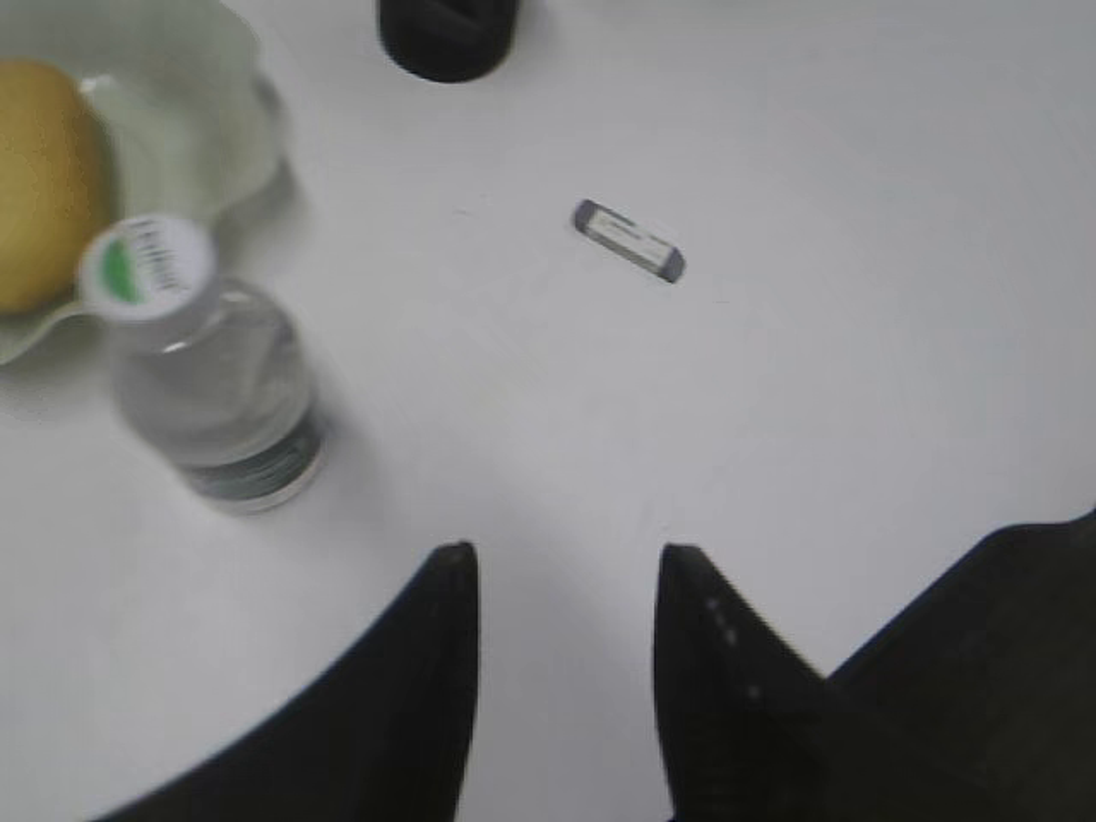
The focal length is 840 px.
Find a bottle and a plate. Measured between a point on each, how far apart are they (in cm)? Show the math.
Bottle: at (211, 381), depth ≈ 25.0 cm
Plate: at (165, 69), depth ≈ 40.8 cm
Offset in the image plane ≈ 17.2 cm
Depth offset = 40.8 - 25.0 = 15.8 cm
Straight-line distance = sqrt(offset in the image plane^2 + depth offset^2) = sqrt(17.2^2 + 15.8^2) = 23.4 cm
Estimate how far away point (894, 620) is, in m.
0.380
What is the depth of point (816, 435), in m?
0.409
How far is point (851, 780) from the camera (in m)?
0.066
